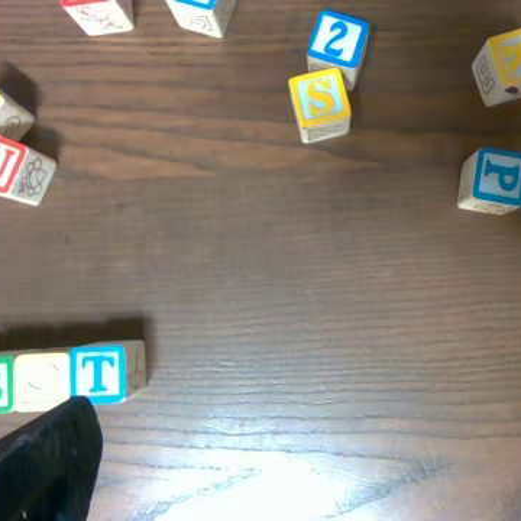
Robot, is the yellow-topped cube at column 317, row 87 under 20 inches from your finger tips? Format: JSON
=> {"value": true}
